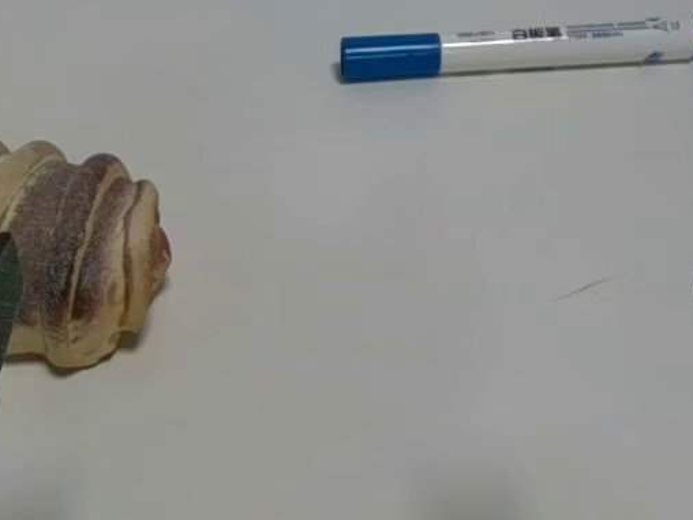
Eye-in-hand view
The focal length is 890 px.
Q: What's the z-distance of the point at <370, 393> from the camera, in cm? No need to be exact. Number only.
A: 24
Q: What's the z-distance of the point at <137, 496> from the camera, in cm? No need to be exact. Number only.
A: 21
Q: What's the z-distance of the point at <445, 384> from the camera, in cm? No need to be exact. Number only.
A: 24
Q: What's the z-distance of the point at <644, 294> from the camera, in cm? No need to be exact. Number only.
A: 27
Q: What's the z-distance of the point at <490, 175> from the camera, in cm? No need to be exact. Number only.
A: 32
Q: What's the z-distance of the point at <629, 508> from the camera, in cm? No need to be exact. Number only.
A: 21
